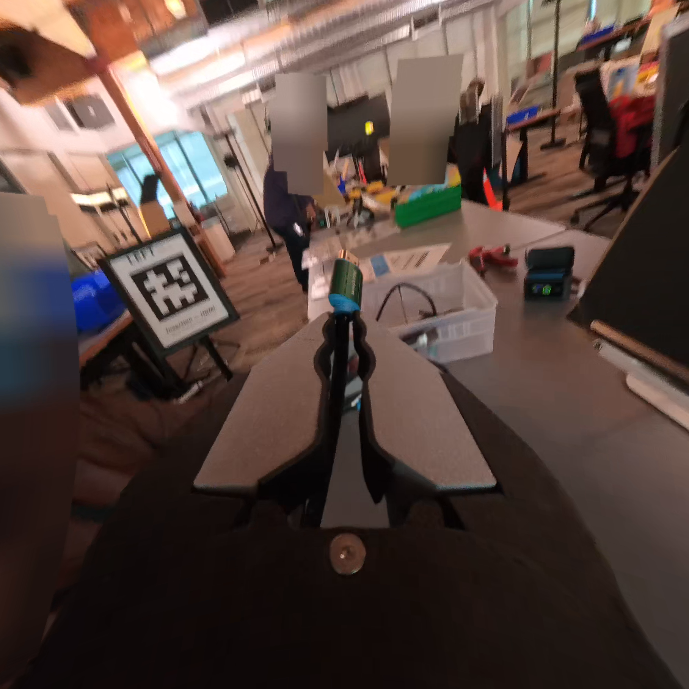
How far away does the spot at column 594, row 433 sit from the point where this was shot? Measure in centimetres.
Approx. 36.8cm.
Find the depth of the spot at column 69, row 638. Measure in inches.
Approx. 1.7in.
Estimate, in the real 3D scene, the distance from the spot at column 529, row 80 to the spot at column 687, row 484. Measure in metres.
Approx. 5.640m.
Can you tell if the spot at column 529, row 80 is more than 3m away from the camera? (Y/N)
Y.
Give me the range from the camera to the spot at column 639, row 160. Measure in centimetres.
Approx. 199.3cm.
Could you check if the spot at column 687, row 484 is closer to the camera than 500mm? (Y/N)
Y.
